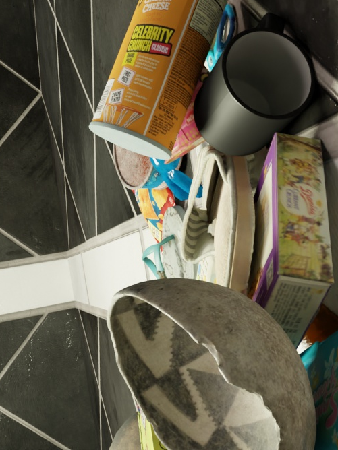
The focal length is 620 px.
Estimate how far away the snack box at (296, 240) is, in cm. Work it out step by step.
Edge pixels: (305, 137), (293, 344)
Real size ≈ 16.8 cm
Size in pixels = √((305 - 293)² + (344 - 137)²) = 207 px
Distance = focal length × real size / size in pixels = 620 × 16.8 / 207 = 50.3 cm
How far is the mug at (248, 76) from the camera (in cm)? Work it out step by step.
Edge pixels: (200, 135), (301, 44)
Real size ≈ 11.5 cm
Size in pixels = √((301 - 200)² + (135 - 44)²) = 136 px
Distance = focal length × real size / size in pixels = 620 × 11.5 / 136 = 52.4 cm
